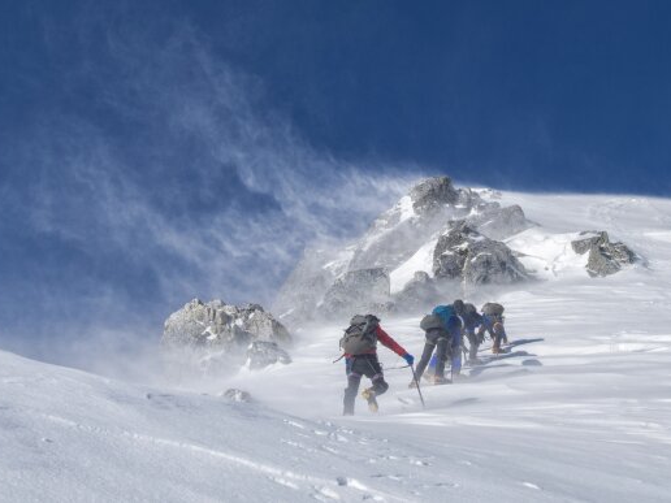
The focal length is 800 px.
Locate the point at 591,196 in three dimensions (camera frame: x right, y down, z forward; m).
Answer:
(19.00, -4.06, 59.10)

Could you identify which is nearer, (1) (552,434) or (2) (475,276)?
(1) (552,434)

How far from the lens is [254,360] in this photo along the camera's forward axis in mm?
24432

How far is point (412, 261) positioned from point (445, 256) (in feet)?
11.0

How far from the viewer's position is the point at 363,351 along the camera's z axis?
40.9 feet

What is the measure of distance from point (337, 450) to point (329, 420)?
7.48ft

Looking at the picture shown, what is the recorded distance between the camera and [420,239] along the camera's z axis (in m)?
44.6

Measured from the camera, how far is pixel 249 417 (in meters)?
6.21

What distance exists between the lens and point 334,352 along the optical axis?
2392cm

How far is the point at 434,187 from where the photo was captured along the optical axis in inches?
1835

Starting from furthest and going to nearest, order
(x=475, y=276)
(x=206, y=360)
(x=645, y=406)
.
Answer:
(x=475, y=276) > (x=206, y=360) > (x=645, y=406)

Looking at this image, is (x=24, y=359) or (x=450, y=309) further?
(x=450, y=309)

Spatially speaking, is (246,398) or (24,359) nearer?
(24,359)

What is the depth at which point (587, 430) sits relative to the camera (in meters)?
8.36

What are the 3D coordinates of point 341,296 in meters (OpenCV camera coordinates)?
(0.25, 1.90, 33.34)

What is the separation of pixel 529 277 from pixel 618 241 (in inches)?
270

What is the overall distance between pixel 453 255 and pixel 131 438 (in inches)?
1199

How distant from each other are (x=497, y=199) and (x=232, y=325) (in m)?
26.0

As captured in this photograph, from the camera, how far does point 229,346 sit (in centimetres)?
2821

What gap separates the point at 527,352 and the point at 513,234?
22.6m

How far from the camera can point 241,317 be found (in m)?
30.1

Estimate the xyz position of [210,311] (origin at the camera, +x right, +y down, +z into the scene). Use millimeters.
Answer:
(-4900, 2337, 31190)

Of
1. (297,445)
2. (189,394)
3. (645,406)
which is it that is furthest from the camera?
(645,406)
